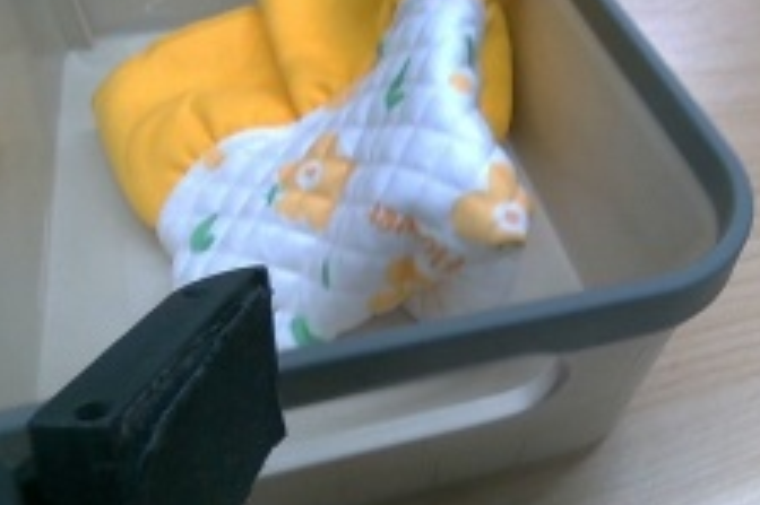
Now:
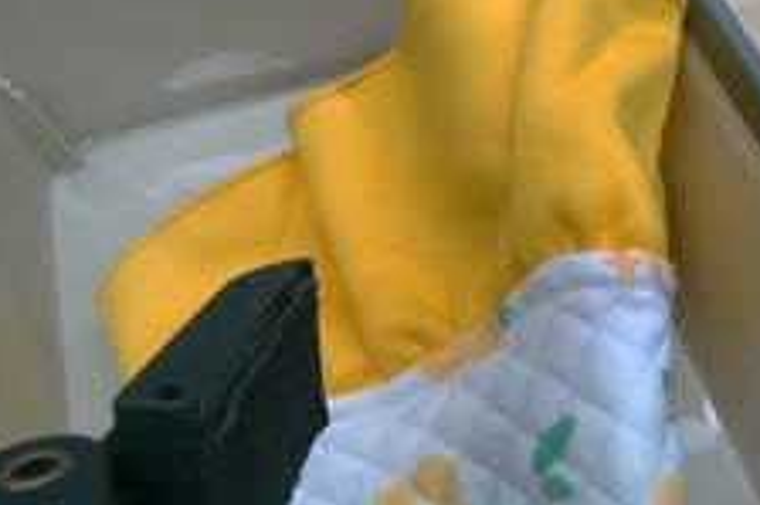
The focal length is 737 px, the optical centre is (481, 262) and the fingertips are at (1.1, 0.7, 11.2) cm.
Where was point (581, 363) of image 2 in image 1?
[419, 33]
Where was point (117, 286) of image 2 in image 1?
[110, 87]
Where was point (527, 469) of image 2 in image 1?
[381, 108]
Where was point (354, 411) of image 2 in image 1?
[273, 137]
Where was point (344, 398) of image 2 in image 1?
[268, 130]
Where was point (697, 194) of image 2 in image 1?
[535, 59]
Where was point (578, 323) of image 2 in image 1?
[420, 16]
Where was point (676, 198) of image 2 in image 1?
[521, 63]
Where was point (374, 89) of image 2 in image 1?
out of view
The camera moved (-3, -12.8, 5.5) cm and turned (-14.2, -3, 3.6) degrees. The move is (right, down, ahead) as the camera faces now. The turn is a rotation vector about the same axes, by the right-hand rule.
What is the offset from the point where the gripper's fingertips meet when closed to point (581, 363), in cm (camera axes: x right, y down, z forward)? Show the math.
Same point in image 1: (419, 33)
Lens distortion: small
Corrected for the turn = (419, 33) rotated by (14.2, 3, -3.6) degrees = (431, -184)
Parallax in y = -184 - 363 = -547 px
Pixels from centre = -184 - 262 = -446 px
Depth = (focal length · move down - pixels from centre · move ahead) / parallax = (737 · (-12.8) - (-446) · 5.5) / (-547) = (-9433.6 - (-2453)) / (-547) = -6980.6 / (-547) = 12.8 cm
Right of the camera = (x - centre x) · depth / focal length = (581 - 481) · 12.8 / 737 = 1.7 cm
Down from the camera = (y - centre y) · depth / focal length = (363 - 262) · 12.8 / 737 = 1.8 cm
Offset = (right, down, depth) - fingertips = (1.7, 1.8, 12.8) - (1.1, 0.7, 11.2) = (0.6, 1.1, 1.6) cm
Between the fingers? maybe
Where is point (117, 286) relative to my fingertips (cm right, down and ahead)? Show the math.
Same point in image 1: (110, 87)
Lens distortion: small
Corrected for the turn = (110, 87) rotated by (14.2, 3, -3.6) degrees = (109, -89)
Parallax in y = -89 - 286 = -375 px
Pixels from centre = -89 - 262 = -351 px
Depth = (focal length · move down - pixels from centre · move ahead) / parallax = (737 · (-12.8) - (-351) · 5.5) / (-375) = (-9433.6 - (-1930.5)) / (-375) = -7503.1 / (-375) = 20.0 cm
Right of the camera = (x - centre x) · depth / focal length = (117 - 481) · 20.0 / 737 = -9.9 cm
Down from the camera = (y - centre y) · depth / focal length = (286 - 262) · 20.0 / 737 = 0.7 cm
Offset = (right, down, depth) - fingertips = (-9.9, 0.7, 20.0) - (1.1, 0.7, 11.2) = (-11.0, 0.0, 8.8) cm
Between the fingers? no
